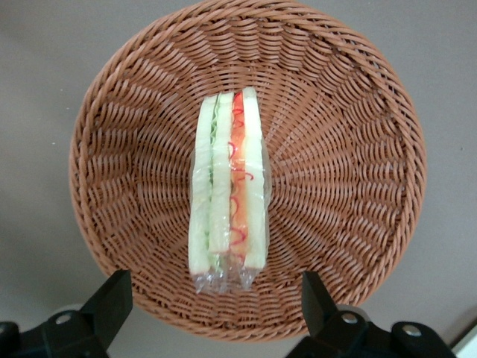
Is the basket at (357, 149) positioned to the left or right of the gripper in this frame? right
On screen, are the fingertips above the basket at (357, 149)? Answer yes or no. no
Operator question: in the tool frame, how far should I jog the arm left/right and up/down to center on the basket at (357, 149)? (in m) right: 0.122, then up: 0.065
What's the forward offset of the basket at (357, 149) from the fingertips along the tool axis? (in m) 0.118
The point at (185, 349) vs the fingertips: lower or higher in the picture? lower
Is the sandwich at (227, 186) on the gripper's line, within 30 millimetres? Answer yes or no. no
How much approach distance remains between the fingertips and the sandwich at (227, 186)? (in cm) 3.7
